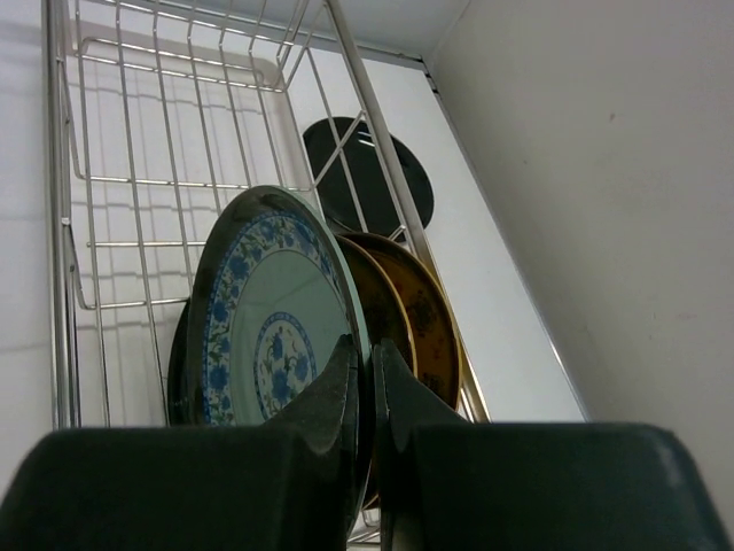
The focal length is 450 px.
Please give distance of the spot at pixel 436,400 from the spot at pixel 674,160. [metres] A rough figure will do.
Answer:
approx. 0.46 metres
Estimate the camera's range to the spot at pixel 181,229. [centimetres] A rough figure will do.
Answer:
approx. 33 centimetres
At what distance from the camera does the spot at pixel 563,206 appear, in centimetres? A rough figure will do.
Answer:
approx. 53 centimetres
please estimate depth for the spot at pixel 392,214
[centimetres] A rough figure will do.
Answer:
approx. 44 centimetres
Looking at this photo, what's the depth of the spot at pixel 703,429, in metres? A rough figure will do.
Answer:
approx. 0.44 metres
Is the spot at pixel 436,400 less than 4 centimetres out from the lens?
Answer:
no
